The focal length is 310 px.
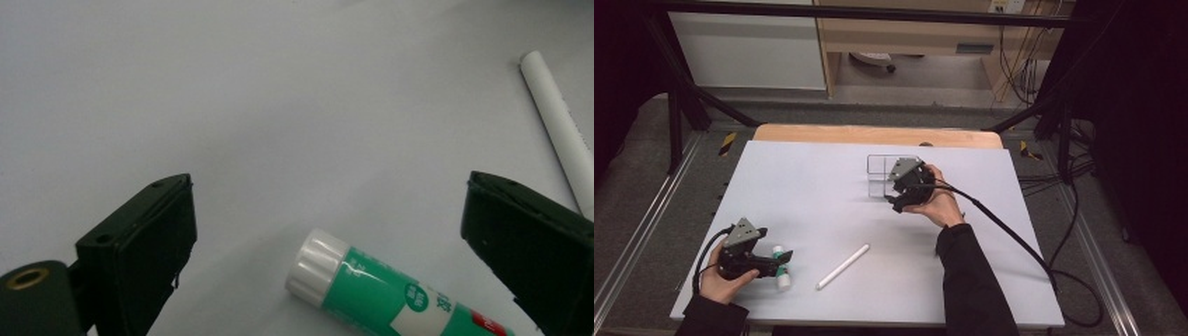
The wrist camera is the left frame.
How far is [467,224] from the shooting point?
0.09m

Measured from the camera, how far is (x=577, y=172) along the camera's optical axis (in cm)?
14.8

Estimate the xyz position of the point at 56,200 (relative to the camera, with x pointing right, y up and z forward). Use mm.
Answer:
(-114, -15, 142)

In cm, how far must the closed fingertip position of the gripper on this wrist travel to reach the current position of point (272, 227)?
3.7

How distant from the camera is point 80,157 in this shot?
0.16 meters

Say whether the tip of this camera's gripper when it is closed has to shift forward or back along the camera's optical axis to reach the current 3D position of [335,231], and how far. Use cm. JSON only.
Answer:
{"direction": "forward", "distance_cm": 2.3}

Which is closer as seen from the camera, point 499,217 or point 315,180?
point 499,217

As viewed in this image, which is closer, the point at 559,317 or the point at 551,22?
the point at 559,317

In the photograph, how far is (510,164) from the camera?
161mm

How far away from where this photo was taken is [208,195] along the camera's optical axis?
0.15 metres

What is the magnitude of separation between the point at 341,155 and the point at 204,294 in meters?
0.09

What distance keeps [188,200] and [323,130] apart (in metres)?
0.10

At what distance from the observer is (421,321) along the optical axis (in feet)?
0.31

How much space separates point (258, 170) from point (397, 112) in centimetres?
9.0

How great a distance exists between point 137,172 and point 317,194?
0.09 meters

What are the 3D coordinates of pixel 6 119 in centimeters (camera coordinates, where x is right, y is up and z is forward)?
(-16.3, 2.7, 16.9)

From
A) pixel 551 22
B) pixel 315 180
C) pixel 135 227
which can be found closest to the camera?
pixel 135 227

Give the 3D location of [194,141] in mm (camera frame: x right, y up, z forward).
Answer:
(-56, 14, 164)

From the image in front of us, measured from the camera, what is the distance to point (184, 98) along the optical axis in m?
0.18

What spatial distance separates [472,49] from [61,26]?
301 millimetres

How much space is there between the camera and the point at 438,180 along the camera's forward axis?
15.4 cm

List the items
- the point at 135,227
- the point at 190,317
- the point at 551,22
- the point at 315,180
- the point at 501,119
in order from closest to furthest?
1. the point at 135,227
2. the point at 190,317
3. the point at 315,180
4. the point at 501,119
5. the point at 551,22

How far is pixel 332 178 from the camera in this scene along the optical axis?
0.502ft

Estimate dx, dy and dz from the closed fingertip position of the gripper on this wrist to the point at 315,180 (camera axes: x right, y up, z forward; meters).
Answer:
(0.000, 0.002, 0.039)

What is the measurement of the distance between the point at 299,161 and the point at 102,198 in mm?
96

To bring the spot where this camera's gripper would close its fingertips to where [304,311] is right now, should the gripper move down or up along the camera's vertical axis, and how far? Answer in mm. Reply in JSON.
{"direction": "down", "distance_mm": 48}
